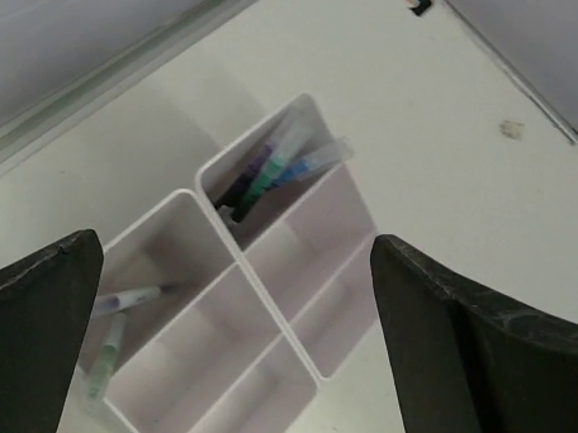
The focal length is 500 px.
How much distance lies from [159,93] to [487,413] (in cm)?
37.3

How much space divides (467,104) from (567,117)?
0.146m

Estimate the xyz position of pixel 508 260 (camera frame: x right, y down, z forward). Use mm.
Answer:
(207, 41, 488)

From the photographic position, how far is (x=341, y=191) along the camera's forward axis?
33.3 centimetres

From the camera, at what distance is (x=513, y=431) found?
0.241ft

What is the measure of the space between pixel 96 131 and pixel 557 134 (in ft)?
1.570

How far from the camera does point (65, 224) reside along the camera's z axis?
1.149ft

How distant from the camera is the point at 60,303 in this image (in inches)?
4.67

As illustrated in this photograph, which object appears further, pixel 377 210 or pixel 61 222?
pixel 377 210

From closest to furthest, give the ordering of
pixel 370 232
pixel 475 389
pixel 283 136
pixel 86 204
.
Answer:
pixel 475 389 < pixel 283 136 < pixel 370 232 < pixel 86 204

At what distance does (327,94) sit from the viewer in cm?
46.2

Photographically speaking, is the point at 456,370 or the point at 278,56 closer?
the point at 456,370

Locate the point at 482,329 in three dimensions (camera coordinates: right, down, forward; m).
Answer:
(0.030, 0.018, 0.082)

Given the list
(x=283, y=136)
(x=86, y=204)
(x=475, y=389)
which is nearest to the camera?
(x=475, y=389)

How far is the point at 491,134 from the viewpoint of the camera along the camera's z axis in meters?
0.521

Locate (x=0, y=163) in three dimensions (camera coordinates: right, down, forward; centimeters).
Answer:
(-21.5, -3.9, 35.4)

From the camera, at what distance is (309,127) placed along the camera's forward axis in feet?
0.983

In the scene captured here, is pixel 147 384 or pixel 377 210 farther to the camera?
pixel 377 210

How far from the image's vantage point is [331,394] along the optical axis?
39.2 centimetres

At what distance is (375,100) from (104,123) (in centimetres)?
25.2

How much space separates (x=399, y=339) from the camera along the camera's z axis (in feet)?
0.413

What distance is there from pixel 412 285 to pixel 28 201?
31.6 cm

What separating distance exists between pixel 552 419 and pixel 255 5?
1.501ft
